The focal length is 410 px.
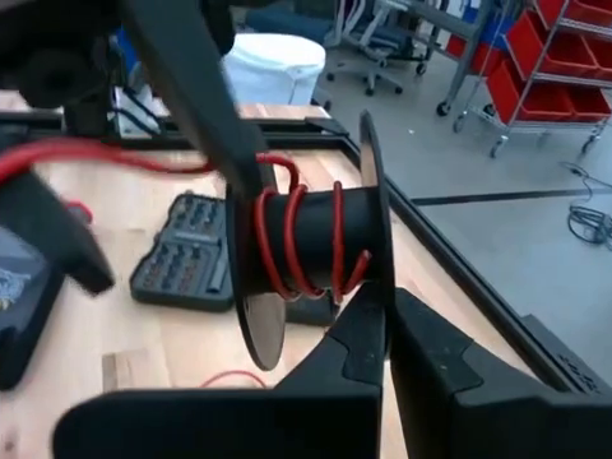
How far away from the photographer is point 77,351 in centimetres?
33.2

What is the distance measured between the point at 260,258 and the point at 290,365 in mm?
252

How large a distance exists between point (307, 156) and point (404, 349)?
59.5 cm

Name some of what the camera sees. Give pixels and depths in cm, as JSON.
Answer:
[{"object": "small black spool", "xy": [307, 242], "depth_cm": 11.6}]

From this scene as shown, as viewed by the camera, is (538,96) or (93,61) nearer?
(93,61)

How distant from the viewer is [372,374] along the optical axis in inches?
2.41

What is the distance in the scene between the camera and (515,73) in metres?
2.753

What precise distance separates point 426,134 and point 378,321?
3082 mm

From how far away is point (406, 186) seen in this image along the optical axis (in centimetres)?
225.9

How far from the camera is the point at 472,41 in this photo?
3034 mm

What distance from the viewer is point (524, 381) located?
5.8 cm

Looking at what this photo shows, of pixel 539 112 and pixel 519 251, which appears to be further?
pixel 539 112

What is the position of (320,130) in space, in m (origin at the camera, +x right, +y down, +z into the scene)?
(0.027, -0.169, 0.710)

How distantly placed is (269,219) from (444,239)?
0.425 m

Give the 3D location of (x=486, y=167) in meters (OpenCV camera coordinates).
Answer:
(1.213, -0.415, 2.670)

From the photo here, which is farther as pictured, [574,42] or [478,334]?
[574,42]

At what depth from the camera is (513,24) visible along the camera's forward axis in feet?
8.820

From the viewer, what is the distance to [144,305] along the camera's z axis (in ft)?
1.235
